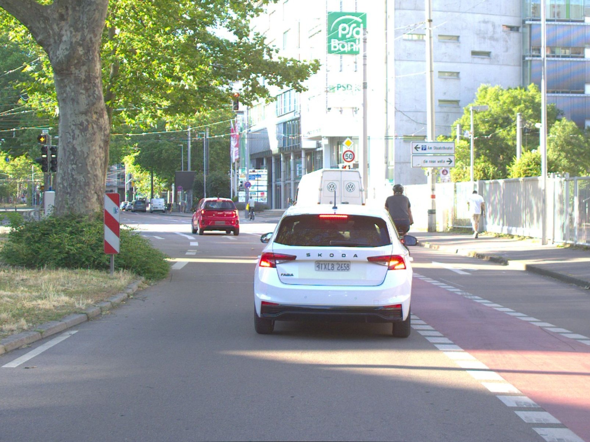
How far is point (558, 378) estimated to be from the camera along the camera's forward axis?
11.0 m

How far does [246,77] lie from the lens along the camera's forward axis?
32608 millimetres

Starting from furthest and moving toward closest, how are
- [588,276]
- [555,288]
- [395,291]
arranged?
[588,276] → [555,288] → [395,291]

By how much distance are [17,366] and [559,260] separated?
67.1 ft

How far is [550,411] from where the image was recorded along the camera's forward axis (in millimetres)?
9208

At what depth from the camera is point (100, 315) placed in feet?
49.4

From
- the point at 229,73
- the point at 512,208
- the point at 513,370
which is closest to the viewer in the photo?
the point at 513,370

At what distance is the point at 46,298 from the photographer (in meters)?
16.3

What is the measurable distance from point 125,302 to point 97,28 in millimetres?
8228

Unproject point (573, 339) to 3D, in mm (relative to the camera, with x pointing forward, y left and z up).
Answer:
(14457, -3181, -1340)

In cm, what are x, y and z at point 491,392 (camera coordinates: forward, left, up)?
(1005, -157, -135)

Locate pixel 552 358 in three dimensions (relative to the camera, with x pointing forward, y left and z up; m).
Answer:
(12.45, -2.53, -1.34)

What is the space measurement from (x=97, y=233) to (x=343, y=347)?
34.6 feet

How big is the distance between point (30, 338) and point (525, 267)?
18180 millimetres

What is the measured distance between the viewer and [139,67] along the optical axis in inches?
1231

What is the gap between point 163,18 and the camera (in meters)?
30.4

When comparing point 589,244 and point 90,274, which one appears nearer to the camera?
point 90,274

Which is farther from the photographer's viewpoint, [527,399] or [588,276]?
[588,276]

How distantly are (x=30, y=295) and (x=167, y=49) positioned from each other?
1509 centimetres

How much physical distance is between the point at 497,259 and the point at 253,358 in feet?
69.1

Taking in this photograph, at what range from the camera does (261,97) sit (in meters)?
32.8

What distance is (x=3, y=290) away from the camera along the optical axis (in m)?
16.4

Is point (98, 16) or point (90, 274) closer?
point (90, 274)
